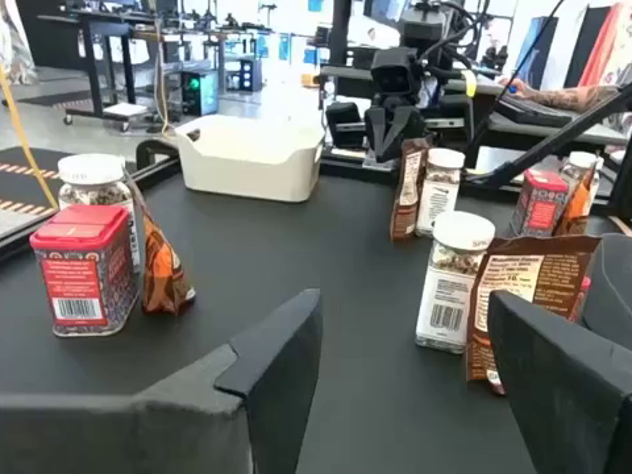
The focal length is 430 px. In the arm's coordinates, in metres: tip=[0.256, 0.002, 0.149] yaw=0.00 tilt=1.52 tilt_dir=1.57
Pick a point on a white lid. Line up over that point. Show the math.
White lid: pixel (88, 170)
Where the gripper would land: below the picture
Offset right in the picture ≈ -0.232 m
Offset up in the picture ≈ 0.242 m
Picture right, in the arm's axes = (cos(yaw), sin(yaw)) = (cos(0.00), sin(0.00)) = (1.000, 0.000)
Picture up, in the arm's axes = (-sin(yaw), cos(yaw)) = (0.000, 1.000)
Move = offset right × picture right + offset up × picture up = -0.232 × (1.000, 0.000) + 0.242 × (0.000, 1.000) = (-0.232, 0.242) m
Target = tip + move = (0.256, 0.002) + (-0.232, 0.242) = (0.024, 0.244) m
Distance to move = √((-0.232)² + 0.242²) = 0.335 m
Lined up already (within 0.02 m)? 0.335 ≥ 0.02, so no
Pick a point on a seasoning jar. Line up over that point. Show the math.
Seasoning jar: pixel (462, 235)
Where the gripper would land: below the picture
Offset right in the picture ≈ 0.064 m
Offset up in the picture ≈ 0.193 m
Picture right, in the arm's axes = (cos(yaw), sin(yaw)) = (cos(0.00), sin(0.00)) = (1.000, 0.000)
Picture up, in the arm's axes = (-sin(yaw), cos(yaw)) = (0.000, 1.000)
Move = offset right × picture right + offset up × picture up = 0.064 × (1.000, 0.000) + 0.193 × (0.000, 1.000) = (0.064, 0.193) m
Target = tip + move = (0.256, 0.002) + (0.064, 0.193) = (0.320, 0.195) m
Distance to move = √(0.064² + 0.193²) = 0.203 m
Lined up already (within 0.02 m)? 0.203 ≥ 0.02, so no
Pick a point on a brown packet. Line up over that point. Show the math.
Brown packet: pixel (416, 145)
Where the gripper would land: below the picture
Offset right in the picture ≈ 0.052 m
Offset up in the picture ≈ 0.425 m
Picture right, in the arm's axes = (cos(yaw), sin(yaw)) = (cos(0.00), sin(0.00)) = (1.000, 0.000)
Picture up, in the arm's axes = (-sin(yaw), cos(yaw)) = (0.000, 1.000)
Move = offset right × picture right + offset up × picture up = 0.052 × (1.000, 0.000) + 0.425 × (0.000, 1.000) = (0.052, 0.425) m
Target = tip + move = (0.256, 0.002) + (0.052, 0.425) = (0.308, 0.427) m
Distance to move = √(0.052² + 0.425²) = 0.428 m
Lined up already (within 0.02 m)? 0.428 ≥ 0.02, so no
